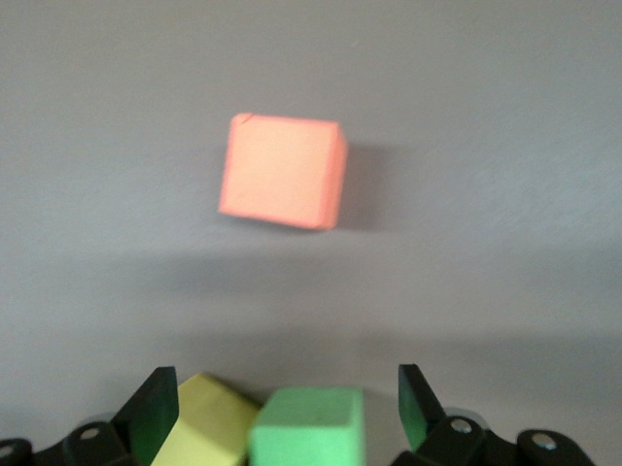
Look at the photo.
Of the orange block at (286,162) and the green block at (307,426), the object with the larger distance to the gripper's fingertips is the orange block.
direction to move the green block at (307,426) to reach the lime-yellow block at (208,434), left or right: left
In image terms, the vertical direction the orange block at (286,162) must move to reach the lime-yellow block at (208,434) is down.
